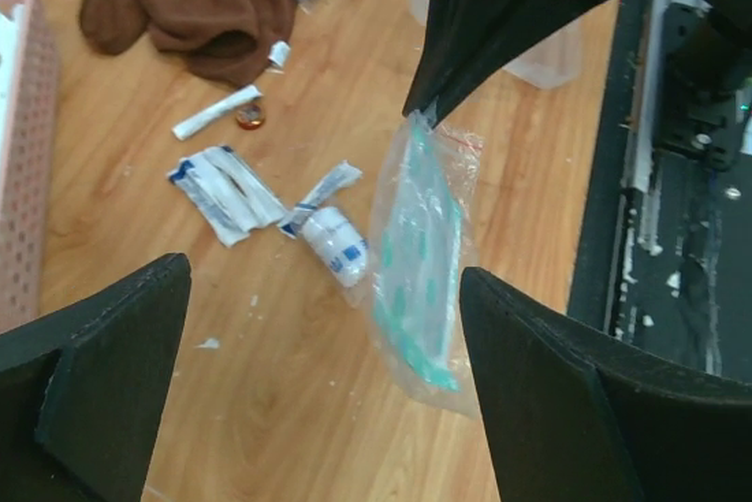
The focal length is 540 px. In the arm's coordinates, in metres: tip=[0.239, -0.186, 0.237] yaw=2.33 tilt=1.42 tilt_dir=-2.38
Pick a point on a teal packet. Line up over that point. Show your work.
Teal packet: at (420, 214)
Spot straight below the gripper: (319, 417)
Error right in the picture ≈ 0.034 m
Error up in the picture ≈ 0.035 m
Picture right, in the arm's axes = (cos(yaw), sin(yaw)) = (cos(2.33), sin(2.33)) = (-0.688, 0.725)
Picture up, in the arm's axes = (-sin(yaw), cos(yaw)) = (-0.725, -0.688)
Move = error right × picture right + error up × picture up = 0.034 × (-0.688, 0.725) + 0.035 × (-0.725, -0.688) = (-0.049, 0.001) m
Goal = tip + move = (0.239, -0.186) + (-0.049, 0.001) = (0.190, -0.185) m
Distance to move = √((-0.049)² + 0.001²) = 0.049 m
Lined up already (within 0.02 m)? 0.049 ≥ 0.02, so no
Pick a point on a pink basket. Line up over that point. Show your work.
Pink basket: at (7, 302)
Spot straight below the gripper: (319, 417)
Error right in the picture ≈ -0.190 m
Error up in the picture ≈ 0.049 m
Picture right, in the arm's axes = (cos(yaw), sin(yaw)) = (cos(2.33), sin(2.33)) = (-0.688, 0.725)
Picture up, in the arm's axes = (-sin(yaw), cos(yaw)) = (-0.725, -0.688)
Move = error right × picture right + error up × picture up = -0.190 × (-0.688, 0.725) + 0.049 × (-0.725, -0.688) = (0.095, -0.171) m
Goal = tip + move = (0.239, -0.186) + (0.095, -0.171) = (0.334, -0.357) m
Distance to move = √(0.095² + (-0.171)²) = 0.196 m
Lined up already (within 0.02 m)? 0.196 ≥ 0.02, so no
